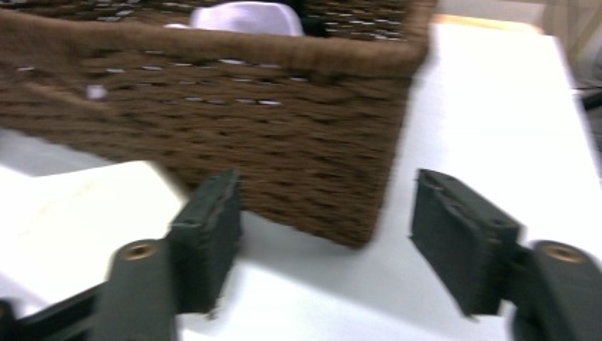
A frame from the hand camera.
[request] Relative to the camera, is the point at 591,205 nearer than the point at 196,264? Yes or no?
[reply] no
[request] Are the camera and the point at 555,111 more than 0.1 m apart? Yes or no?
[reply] yes
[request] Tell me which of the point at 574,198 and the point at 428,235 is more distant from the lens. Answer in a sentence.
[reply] Between the point at 574,198 and the point at 428,235, the one lying at greater depth is the point at 574,198.
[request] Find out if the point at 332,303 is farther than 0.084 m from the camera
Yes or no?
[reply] yes
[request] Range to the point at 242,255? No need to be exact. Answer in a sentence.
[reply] The scene depth at the point at 242,255 is 0.18 m.
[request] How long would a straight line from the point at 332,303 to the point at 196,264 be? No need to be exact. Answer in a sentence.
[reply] The 3D distance between the point at 332,303 and the point at 196,264 comes to 0.11 m.
